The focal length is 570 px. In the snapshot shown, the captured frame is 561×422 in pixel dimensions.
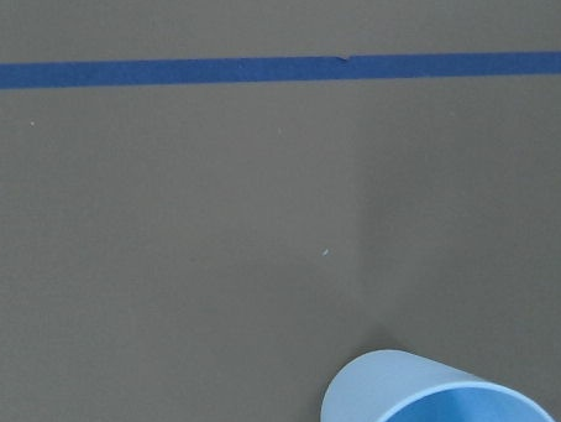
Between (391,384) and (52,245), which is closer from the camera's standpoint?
(391,384)

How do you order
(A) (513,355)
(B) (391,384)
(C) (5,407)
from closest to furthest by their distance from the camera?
(B) (391,384) < (C) (5,407) < (A) (513,355)

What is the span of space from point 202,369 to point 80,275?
64 millimetres

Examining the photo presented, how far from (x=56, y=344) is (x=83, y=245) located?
0.043 metres

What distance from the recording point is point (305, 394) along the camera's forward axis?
0.820 ft

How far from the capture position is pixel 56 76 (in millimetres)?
239

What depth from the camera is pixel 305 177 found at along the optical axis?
9.83 inches

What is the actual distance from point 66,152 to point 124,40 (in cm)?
5.2

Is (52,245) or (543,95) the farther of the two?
(543,95)

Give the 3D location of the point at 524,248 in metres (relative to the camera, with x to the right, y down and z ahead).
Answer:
(0.112, 0.017, 0.260)

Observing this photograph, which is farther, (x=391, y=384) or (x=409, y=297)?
(x=409, y=297)

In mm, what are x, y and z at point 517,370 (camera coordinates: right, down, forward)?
(110, 74, 260)

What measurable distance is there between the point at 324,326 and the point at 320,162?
0.235 feet

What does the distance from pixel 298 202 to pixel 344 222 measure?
0.87 inches

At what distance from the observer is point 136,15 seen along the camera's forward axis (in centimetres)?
24.3

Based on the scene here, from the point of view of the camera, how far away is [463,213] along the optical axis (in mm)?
257

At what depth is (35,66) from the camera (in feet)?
0.780

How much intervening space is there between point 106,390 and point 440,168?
0.570 feet

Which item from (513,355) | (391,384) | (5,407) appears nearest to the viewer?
(391,384)

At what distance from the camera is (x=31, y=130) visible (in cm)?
23.8

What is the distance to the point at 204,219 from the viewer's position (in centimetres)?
24.5

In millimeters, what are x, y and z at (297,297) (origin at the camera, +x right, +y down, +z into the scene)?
(7, 38, 249)

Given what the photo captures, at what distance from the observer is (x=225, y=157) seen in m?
0.246
